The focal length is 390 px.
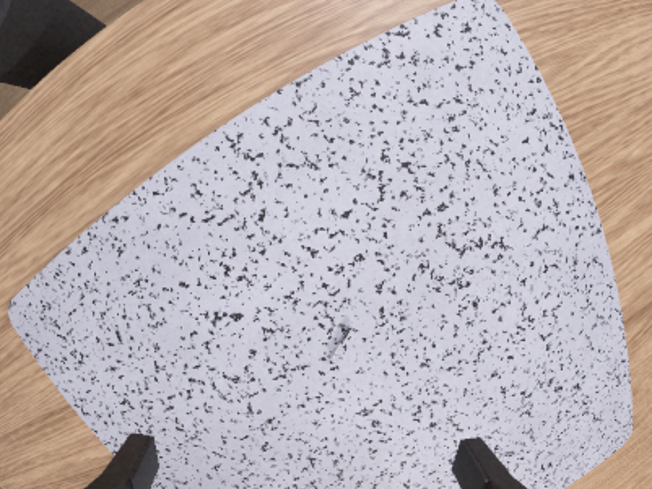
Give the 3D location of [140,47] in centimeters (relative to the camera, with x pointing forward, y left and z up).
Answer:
(19.0, 10.4, 11.8)

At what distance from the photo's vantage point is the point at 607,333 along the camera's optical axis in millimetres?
240

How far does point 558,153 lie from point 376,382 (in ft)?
0.61

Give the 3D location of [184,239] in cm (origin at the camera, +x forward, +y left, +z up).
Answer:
(20.9, 7.9, 0.4)

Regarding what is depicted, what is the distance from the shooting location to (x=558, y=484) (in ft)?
0.87

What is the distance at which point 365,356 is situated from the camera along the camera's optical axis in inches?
8.99

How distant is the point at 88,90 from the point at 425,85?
196mm

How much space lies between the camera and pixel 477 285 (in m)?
0.23

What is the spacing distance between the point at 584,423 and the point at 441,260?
20.7 cm

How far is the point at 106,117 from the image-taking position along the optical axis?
19.5 cm

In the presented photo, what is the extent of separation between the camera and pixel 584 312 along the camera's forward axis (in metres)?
0.23

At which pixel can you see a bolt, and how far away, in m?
(340, 341), 0.222 m

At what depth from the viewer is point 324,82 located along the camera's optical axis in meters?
0.20

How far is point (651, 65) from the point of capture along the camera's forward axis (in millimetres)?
209
